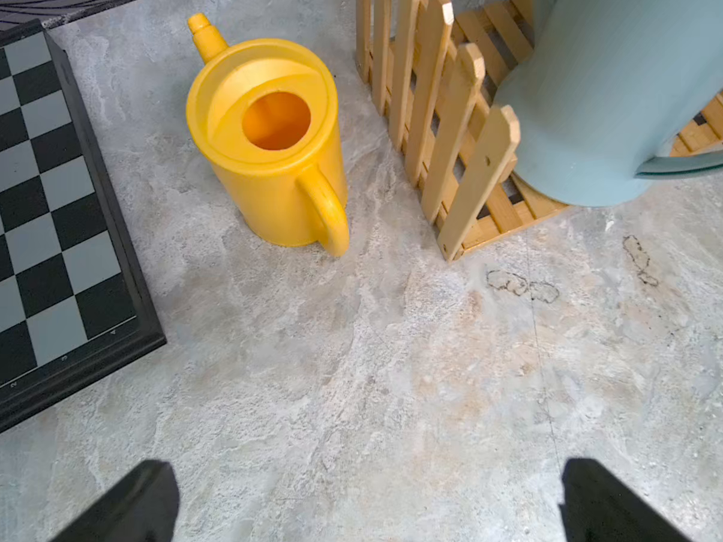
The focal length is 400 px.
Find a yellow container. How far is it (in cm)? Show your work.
Location: (263, 95)
Edges: (195, 142), (337, 127)
Size in the image = √((337 − 195)² + (142 − 127)²) = 143 px
Physical size ≈ 8.5 cm
Distance from the camera = focal length × physical size / size in the image = 400 × 8.5 / 143 = 23.8 cm
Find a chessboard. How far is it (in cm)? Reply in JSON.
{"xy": [23, 307], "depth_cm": 29.4}
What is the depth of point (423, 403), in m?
0.307
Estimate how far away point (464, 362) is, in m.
0.316
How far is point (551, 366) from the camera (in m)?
0.315
